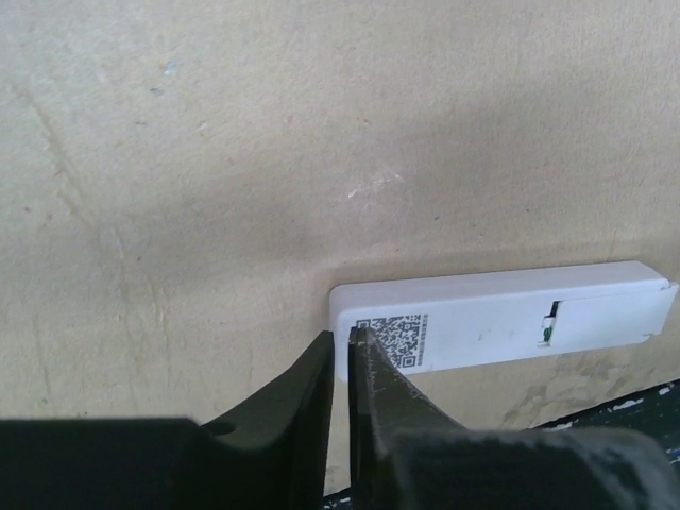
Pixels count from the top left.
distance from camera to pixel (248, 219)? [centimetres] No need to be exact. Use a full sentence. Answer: The z-distance from the camera to pixel (248, 219) is 17 cm.
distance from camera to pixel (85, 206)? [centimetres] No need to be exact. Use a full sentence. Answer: The z-distance from the camera to pixel (85, 206) is 16 cm.
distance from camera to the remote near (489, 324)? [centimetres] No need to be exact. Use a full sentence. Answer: The z-distance from the camera to the remote near (489, 324) is 18 cm.
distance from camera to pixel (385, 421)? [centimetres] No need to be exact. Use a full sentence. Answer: The z-distance from the camera to pixel (385, 421) is 7 cm.
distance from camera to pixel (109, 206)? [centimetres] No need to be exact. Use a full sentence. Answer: The z-distance from the camera to pixel (109, 206) is 16 cm.
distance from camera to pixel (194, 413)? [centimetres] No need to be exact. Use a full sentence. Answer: The z-distance from the camera to pixel (194, 413) is 20 cm.
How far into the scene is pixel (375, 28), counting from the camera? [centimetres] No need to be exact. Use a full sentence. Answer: Looking through the camera, pixel (375, 28) is about 15 cm away.
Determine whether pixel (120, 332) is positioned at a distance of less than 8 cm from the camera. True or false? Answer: False
